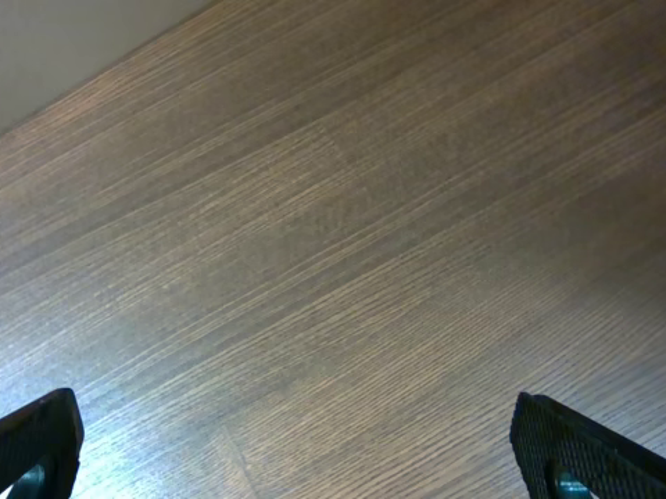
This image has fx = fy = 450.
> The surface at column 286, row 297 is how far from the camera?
31.8 cm
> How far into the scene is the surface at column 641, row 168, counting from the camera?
32.9 cm
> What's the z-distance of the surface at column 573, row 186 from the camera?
32.8 cm
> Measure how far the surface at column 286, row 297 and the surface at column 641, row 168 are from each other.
26.8 cm
